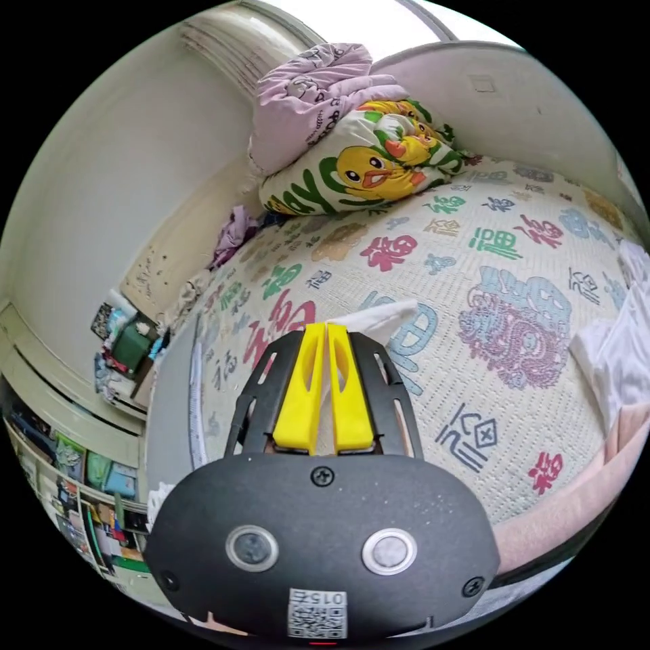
Compare the point at (227, 275) with the point at (209, 225): which one is closer to the camera? Tell me briefly.

The point at (227, 275) is the nearer one.

Find the distance between the point at (407, 290) and the camera. Use inches. Tell me briefly.

That's 12.3 in.

Distance of the point at (273, 214) from the lens? Use inches. Tell me briefly.

Somewhere near 43.6 in.

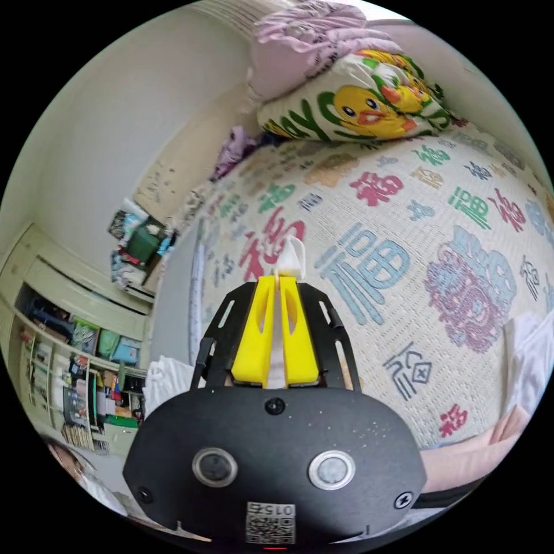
Compare the point at (381, 317) with the point at (183, 164): which one is closer to the camera? Tell me briefly.

The point at (381, 317) is the nearer one.

Find the distance between the point at (165, 173) and the camera. Use inches. Tell me briefly.

That's 48.1 in.

Distance of the point at (397, 240) from the lens? Use inches. Tell me briefly.

Somewhere near 9.5 in.

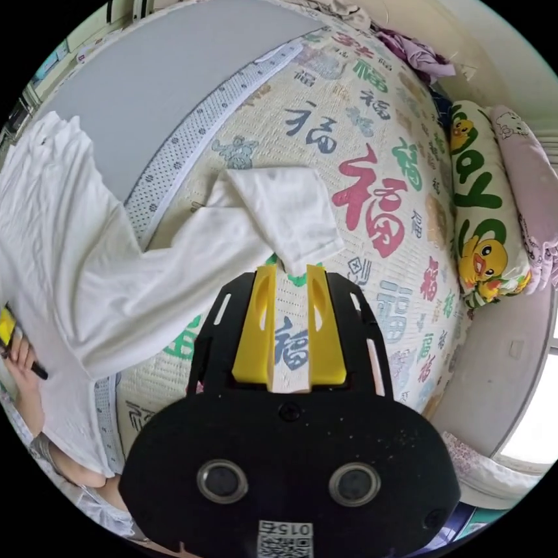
Compare the point at (138, 280) with the point at (178, 349): which one is closer to the camera? Tell me briefly.

The point at (138, 280) is the nearer one.

Find the distance between the point at (231, 330) and the camera. Use inches. Tell me briefly.

That's 3.1 in.

Distance of the point at (426, 323) from the lens? Use inches. Tell me briefly.

Somewhere near 18.0 in.

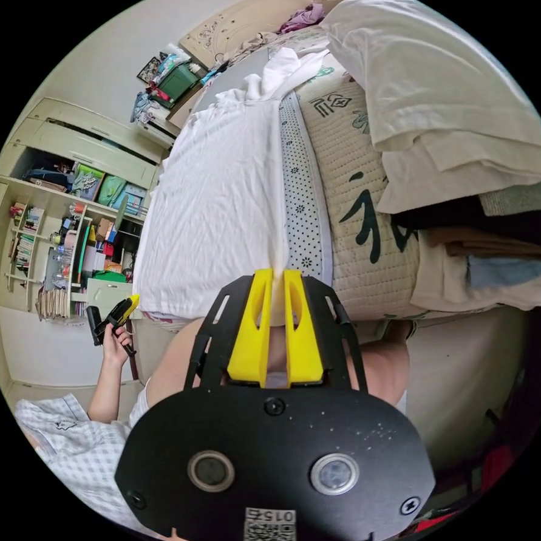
Compare the point at (282, 197) with the point at (235, 342): which one is closer to the camera? Tell me briefly.

The point at (235, 342) is the nearer one.

Find the distance between the point at (260, 209) and the camera. Use inches. Tell me briefly.

That's 7.9 in.

Distance of the point at (135, 195) from the lens? Use inches. Tell me briefly.

Somewhere near 68.3 in.

